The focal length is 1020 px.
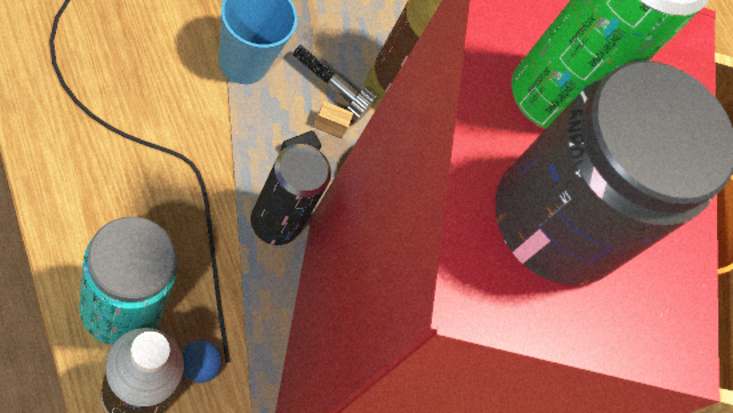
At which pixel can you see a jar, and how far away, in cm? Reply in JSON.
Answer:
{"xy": [616, 173], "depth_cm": 46.8}

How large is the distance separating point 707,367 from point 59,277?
0.619 m

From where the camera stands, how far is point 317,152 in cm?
93.6

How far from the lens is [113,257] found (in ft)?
2.734

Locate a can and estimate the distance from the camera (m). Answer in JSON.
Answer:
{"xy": [289, 193], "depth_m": 0.919}

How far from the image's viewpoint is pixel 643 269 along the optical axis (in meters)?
0.587

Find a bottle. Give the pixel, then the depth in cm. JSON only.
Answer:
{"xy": [140, 377], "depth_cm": 81.5}

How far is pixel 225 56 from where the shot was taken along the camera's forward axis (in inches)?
41.60

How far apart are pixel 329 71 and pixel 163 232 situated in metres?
0.329

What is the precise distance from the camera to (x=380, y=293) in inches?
26.27

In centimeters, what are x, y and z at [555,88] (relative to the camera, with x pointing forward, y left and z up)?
(56.9, -10.5, 6.6)

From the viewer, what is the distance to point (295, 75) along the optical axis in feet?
3.670

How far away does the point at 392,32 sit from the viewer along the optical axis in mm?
1049

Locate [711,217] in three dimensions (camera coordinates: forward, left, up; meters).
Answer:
(0.615, -0.205, -0.007)

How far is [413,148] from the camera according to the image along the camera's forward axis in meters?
0.678

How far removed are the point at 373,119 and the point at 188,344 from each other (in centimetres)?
28.1
